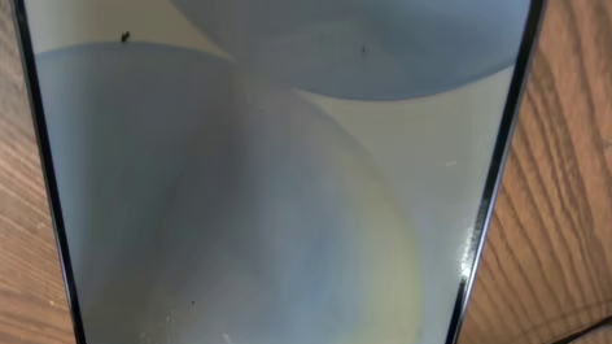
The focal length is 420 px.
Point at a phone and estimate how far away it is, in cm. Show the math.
Pixel: (274, 123)
Opposite edges: (55, 223), (486, 223)
Size in the image = 486 - 55 = 431 px
Actual size ~ 7.5 cm
Depth = focal length * actual size / size in the image = 420 * 7.5 / 431 = 7.3 cm
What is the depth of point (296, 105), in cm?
6.6
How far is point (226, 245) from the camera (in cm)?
7.5
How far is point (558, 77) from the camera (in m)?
0.15
